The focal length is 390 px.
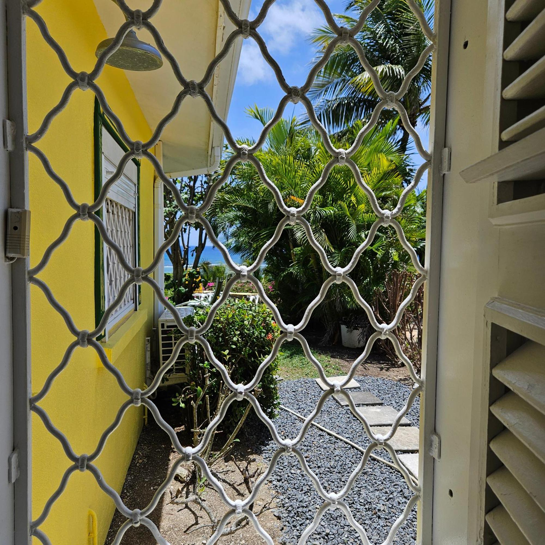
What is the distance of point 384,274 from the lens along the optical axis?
622 centimetres

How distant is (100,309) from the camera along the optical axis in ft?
6.12

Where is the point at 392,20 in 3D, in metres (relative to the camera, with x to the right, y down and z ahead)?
(2.84, -5.98, 9.21)

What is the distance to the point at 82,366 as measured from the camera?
1.57m

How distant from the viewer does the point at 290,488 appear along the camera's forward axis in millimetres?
2643

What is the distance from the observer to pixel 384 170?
6352 mm

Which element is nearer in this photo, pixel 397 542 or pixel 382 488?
pixel 397 542

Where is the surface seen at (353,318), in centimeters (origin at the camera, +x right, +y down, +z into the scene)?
(136, 78, 653)

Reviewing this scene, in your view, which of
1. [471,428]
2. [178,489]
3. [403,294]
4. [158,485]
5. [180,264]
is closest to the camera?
[471,428]

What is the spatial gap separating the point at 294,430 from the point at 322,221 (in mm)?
4006

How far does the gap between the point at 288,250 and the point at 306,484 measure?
5.03m

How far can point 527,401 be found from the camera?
491 mm

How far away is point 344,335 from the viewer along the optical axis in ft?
21.3

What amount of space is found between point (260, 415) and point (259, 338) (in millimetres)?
2462

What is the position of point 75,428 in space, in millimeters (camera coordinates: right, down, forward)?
(-753, 596, 1485)

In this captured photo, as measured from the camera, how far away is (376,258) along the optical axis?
6.28 metres

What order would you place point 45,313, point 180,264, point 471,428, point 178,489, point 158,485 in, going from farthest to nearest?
point 180,264 → point 158,485 → point 178,489 → point 45,313 → point 471,428

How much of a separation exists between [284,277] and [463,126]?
6364 mm

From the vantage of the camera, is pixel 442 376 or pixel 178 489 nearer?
pixel 442 376

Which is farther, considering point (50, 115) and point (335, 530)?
point (335, 530)

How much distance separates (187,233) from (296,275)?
3882mm

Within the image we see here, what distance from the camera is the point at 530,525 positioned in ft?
1.58

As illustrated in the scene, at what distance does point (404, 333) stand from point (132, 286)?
11.3 feet
